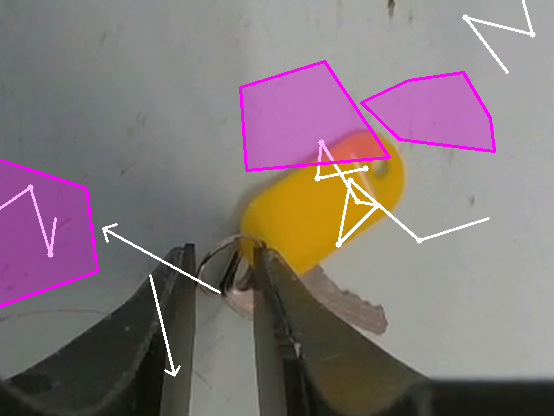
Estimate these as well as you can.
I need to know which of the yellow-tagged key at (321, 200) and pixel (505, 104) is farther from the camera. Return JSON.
{"result": "pixel (505, 104)"}
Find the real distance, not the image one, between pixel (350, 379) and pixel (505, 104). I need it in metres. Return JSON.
{"result_m": 0.138}
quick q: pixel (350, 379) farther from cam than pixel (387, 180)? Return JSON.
{"result": false}
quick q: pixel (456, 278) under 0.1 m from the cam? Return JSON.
{"result": false}
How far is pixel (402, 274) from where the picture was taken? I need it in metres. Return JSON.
{"result_m": 0.186}
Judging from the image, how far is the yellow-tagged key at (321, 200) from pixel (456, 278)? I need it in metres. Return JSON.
{"result_m": 0.058}
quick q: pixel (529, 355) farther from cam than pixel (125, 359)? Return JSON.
{"result": true}
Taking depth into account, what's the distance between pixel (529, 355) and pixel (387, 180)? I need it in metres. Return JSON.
{"result_m": 0.087}
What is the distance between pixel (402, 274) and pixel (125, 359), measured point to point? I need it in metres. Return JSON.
{"result_m": 0.116}
